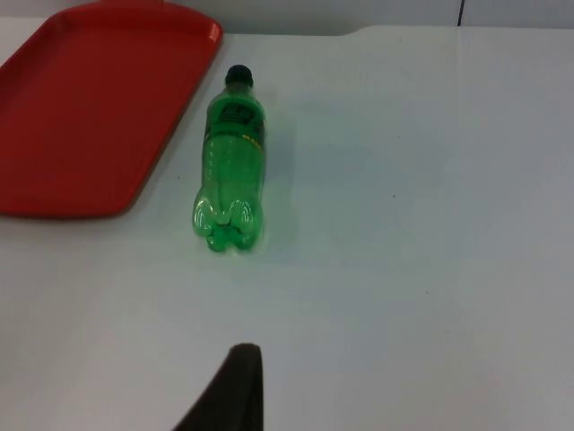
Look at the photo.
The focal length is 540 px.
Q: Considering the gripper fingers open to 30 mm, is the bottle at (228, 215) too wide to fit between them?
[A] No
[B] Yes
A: [B] Yes
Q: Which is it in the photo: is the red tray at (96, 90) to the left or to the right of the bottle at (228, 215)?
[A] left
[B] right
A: [A] left
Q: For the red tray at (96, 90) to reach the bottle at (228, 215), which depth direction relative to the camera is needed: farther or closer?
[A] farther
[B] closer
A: [B] closer
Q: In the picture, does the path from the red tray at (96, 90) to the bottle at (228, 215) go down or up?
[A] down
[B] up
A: [A] down
